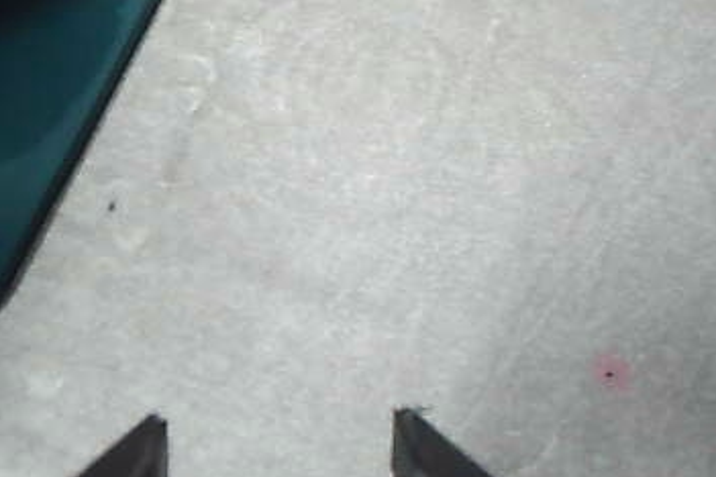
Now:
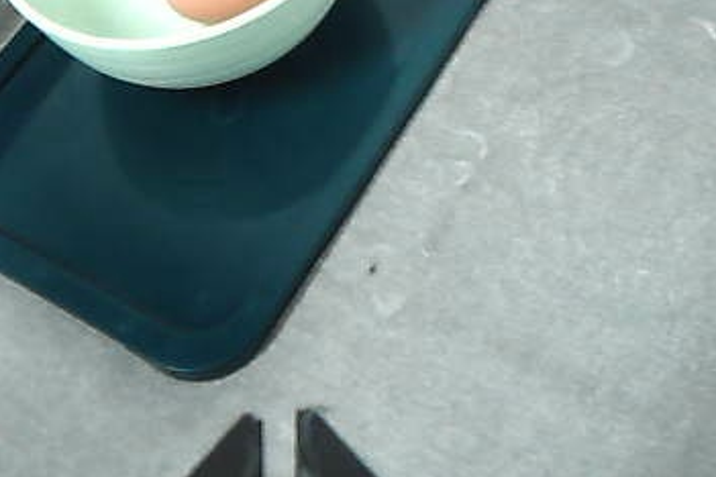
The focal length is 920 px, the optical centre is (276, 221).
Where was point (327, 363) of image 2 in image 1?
[73, 309]
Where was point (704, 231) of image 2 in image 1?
[422, 131]
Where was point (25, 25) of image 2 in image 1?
out of view
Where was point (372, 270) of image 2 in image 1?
[111, 207]
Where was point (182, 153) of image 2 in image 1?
out of view
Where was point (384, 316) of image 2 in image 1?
[127, 253]
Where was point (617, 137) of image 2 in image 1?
[337, 49]
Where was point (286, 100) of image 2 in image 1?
[2, 40]
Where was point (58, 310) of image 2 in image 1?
out of view
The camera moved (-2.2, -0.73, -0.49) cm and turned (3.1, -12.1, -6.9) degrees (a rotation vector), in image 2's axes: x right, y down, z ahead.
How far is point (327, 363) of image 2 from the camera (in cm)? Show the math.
Match in image 1: (73, 309)
Lens distortion: small
Corrected for the turn = (73, 309) rotated by (-3.1, 12.1, 6.9) degrees = (258, 344)
Disparity in x = 258 − 327 = -69 px
Pixels from centre = 258 − 276 = -18 px
Depth = (focal length × move right − pixels from centre × move ahead) / disparity = (920 × (-2.2) − (-18) × (-0.49)) / (-69) = (-2024 − 8.82) / (-69) = -2032.82 / (-69) = 29.5 cm
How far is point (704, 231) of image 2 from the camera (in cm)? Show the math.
Match in image 1: (422, 131)
Lens distortion: small
Corrected for the turn = (422, 131) rotated by (-3.1, 12.1, 6.9) degrees = (638, 209)
Disparity in x = 638 − 704 = -66 px
Pixels from centre = 638 − 276 = 362 px
Depth = (focal length × move right − pixels from centre × move ahead) / disparity = (920 × (-2.2) − 362 × (-0.49)) / (-66) = (-2024 − (-177.38)) / (-66) = -1846.62 / (-66) = 28.0 cm
